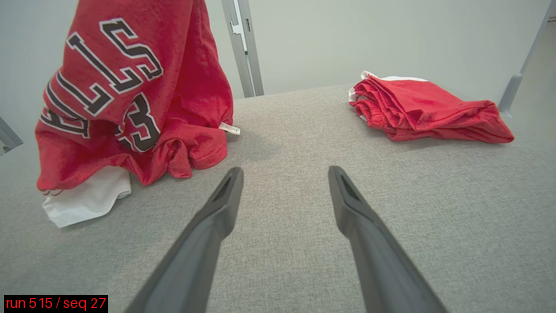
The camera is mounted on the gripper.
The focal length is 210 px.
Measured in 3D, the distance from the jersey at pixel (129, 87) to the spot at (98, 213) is 15.3 centimetres.
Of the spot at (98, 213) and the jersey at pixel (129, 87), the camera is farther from the spot at (98, 213).
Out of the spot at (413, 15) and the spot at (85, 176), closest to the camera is the spot at (85, 176).
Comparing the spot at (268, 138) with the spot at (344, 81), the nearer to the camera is the spot at (268, 138).
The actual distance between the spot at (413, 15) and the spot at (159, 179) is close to 85.7 centimetres.
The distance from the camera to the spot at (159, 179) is 28.0 centimetres.
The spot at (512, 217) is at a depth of 19.1 centimetres.
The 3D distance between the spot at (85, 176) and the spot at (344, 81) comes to 78.4 centimetres.
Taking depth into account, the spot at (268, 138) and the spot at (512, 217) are 28.3 centimetres apart.
